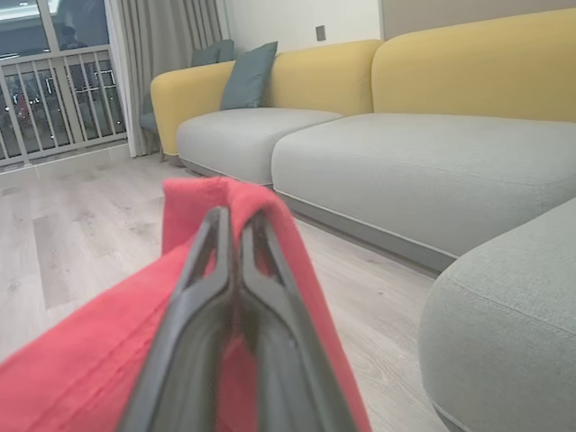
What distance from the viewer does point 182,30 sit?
12.658 ft

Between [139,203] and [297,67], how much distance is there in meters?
1.247

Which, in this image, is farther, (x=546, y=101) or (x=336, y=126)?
(x=336, y=126)

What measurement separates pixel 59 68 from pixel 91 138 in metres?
0.692

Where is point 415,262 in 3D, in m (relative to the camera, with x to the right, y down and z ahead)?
(0.391, 0.142, 1.433)

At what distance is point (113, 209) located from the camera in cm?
242.4

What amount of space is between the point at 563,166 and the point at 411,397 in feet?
2.075

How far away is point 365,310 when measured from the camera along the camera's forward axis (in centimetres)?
125.0

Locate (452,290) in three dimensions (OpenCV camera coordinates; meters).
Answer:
(0.248, 0.112, 0.711)

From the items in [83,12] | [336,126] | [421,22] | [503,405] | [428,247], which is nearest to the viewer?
[503,405]

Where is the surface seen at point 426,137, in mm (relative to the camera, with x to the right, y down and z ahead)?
(441, -255, 1431)

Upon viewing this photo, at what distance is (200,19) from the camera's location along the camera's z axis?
3928mm

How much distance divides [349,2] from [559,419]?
101.42 inches

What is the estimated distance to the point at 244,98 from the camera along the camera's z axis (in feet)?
9.365

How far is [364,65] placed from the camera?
219.0cm

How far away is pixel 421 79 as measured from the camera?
6.279ft

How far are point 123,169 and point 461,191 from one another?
2.853 metres

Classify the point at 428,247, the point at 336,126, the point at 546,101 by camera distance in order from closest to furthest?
the point at 428,247, the point at 546,101, the point at 336,126

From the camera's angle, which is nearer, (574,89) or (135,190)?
(574,89)

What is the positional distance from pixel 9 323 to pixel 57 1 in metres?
3.426

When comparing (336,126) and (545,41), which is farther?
(336,126)

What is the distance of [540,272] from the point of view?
0.646 m

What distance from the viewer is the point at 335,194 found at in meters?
1.618
